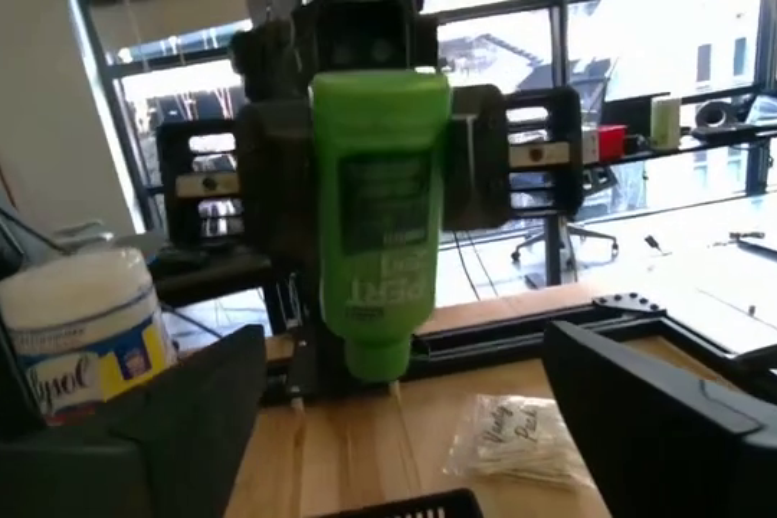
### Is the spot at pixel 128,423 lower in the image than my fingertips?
yes

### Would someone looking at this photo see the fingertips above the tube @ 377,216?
no

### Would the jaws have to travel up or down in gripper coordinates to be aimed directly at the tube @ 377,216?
up

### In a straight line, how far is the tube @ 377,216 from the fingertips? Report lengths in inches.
1.4

